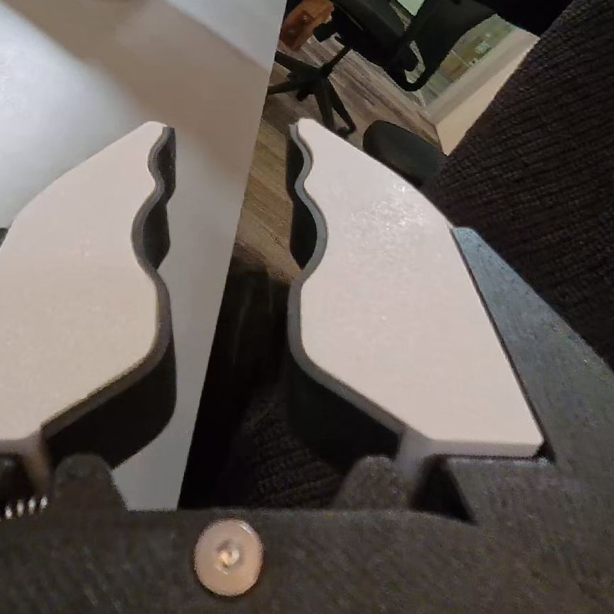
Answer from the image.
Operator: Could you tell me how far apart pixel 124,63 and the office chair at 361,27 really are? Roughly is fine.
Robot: Close to 74 inches.
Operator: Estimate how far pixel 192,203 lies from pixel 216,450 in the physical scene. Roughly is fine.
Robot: 4 inches or so.
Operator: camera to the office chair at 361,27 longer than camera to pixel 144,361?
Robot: Yes
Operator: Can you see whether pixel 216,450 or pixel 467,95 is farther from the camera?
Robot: Pixel 467,95 is further.
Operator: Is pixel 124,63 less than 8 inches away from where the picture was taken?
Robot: No
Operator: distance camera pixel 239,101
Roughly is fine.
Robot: It's about 14 inches away.
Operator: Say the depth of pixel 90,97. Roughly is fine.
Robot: About 9 inches.
